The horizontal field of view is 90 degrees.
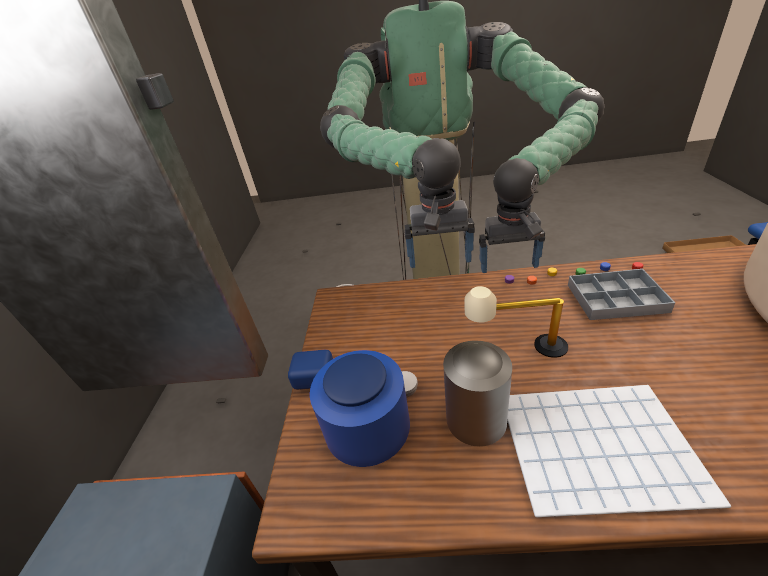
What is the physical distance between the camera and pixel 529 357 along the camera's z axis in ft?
3.928

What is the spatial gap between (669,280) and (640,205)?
2.268 metres

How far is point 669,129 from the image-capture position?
3.914 meters

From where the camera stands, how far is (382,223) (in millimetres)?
3605

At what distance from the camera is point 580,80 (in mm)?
3659

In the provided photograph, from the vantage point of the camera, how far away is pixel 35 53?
2.346 ft

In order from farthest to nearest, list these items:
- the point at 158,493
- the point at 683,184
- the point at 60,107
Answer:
the point at 683,184
the point at 158,493
the point at 60,107

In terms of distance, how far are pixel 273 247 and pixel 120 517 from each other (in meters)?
2.654

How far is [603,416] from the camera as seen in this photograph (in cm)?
99.7

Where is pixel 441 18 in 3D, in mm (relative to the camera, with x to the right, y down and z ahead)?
(201, -944, 1349)

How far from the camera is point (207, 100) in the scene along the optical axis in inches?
122.72

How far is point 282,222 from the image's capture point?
3913mm

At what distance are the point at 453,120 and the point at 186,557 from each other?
1.621 metres

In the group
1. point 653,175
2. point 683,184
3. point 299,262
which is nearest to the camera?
point 299,262

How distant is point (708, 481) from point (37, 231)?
165.2 centimetres

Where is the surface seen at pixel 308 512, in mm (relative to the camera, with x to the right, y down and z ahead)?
(-178, 530, 910)

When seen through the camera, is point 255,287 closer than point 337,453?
No

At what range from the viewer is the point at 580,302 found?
135.0 centimetres

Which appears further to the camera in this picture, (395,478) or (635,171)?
(635,171)

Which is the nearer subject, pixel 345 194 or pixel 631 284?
pixel 631 284

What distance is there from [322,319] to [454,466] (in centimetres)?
74.0

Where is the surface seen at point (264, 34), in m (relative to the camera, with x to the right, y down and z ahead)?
(-1.074, -2.278, 3.461)

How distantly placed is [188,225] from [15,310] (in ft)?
2.065
